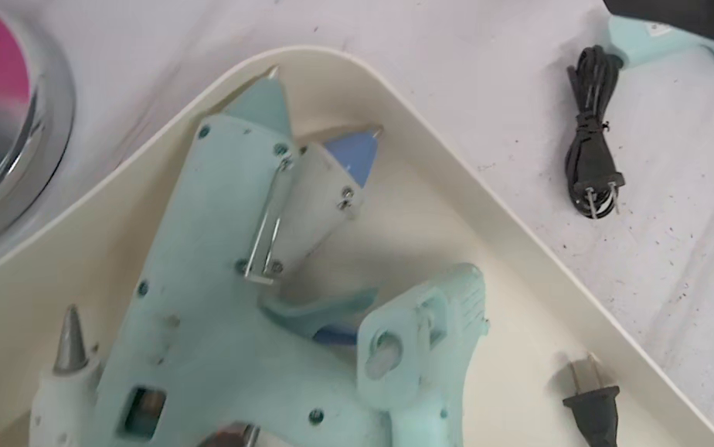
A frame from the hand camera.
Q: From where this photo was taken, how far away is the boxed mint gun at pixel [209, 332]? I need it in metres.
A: Its depth is about 0.219 metres.
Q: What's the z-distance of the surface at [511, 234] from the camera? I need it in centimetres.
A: The camera is 23.3 centimetres from the surface at [511, 234].
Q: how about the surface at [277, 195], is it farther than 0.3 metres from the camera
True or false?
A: false
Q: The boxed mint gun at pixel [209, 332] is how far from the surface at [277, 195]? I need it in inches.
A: approx 2.1 inches
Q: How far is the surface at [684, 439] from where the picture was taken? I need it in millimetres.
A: About 239 millimetres from the camera.
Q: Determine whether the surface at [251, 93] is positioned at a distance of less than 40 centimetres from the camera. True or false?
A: true
